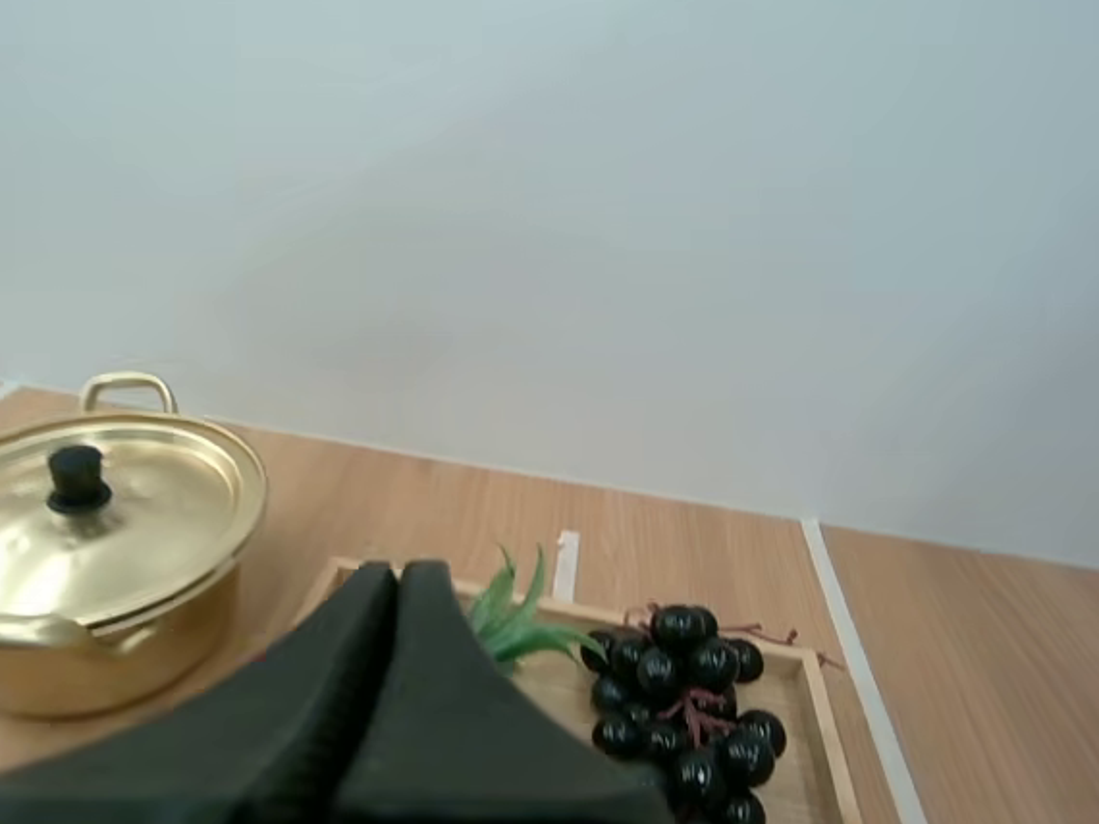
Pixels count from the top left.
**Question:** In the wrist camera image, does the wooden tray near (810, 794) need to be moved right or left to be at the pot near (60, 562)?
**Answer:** Left.

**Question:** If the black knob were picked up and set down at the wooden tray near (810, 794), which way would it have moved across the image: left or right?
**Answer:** Right.

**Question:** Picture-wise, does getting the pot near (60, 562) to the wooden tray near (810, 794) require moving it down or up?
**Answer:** Down.

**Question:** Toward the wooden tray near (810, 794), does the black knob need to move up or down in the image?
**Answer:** Down.

